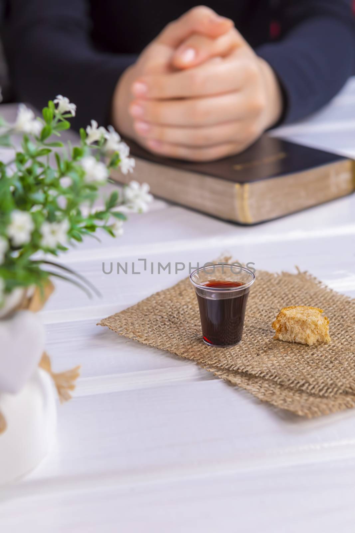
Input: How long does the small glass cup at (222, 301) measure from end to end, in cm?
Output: 4.5 centimetres end to end.
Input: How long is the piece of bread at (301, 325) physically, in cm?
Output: I make the piece of bread at (301, 325) about 3.1 centimetres.
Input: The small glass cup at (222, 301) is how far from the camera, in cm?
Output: Roughly 48.0 centimetres from the viewpoint.
